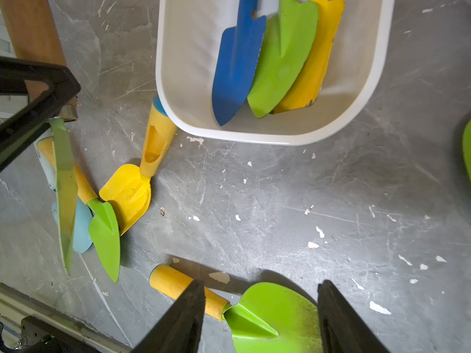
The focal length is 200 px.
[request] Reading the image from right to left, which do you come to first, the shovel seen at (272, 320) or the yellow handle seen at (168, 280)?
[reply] the shovel
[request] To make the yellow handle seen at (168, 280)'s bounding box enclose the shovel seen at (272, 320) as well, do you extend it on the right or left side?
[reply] right
